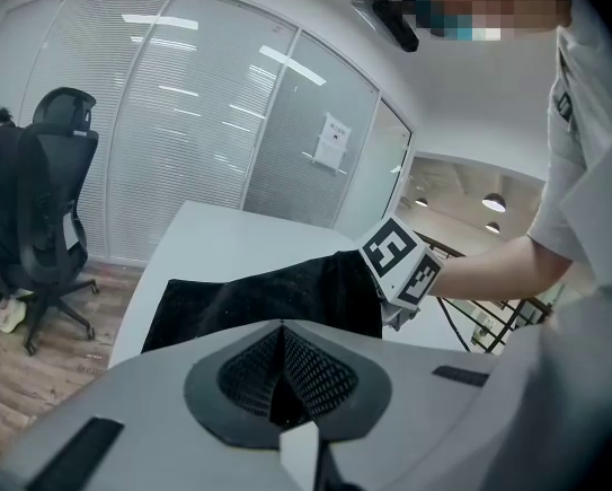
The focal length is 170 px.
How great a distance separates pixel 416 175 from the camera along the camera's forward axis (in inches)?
124.11

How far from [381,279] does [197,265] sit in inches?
13.08

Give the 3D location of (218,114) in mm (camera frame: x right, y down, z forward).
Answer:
(-606, -945, 924)

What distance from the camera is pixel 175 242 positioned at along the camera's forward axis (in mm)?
346

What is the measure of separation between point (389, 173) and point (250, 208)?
6.335 feet

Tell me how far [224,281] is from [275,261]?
0.183m

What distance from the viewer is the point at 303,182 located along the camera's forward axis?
151.9cm

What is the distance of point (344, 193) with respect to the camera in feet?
6.029

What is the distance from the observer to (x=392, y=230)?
7.80 inches

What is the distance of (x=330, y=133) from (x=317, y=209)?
0.758 metres

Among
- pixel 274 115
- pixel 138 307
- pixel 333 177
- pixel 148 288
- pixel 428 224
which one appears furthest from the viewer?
pixel 428 224

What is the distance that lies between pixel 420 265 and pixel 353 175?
1.855 meters

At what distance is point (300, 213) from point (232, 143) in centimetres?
87.9

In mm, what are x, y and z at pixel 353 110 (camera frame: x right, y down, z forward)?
(522, -1366, 1441)

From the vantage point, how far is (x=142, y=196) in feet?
2.886

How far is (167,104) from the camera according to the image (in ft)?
2.318

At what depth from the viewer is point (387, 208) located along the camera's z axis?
2.401m

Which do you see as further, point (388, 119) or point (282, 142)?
point (388, 119)

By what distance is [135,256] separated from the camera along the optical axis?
1006 mm

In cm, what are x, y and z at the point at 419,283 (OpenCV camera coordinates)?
(13.0, 4.4, 17.8)

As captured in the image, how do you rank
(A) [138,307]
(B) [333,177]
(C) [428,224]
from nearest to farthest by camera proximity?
1. (A) [138,307]
2. (B) [333,177]
3. (C) [428,224]

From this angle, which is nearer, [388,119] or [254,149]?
[254,149]

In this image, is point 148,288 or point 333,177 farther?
point 333,177
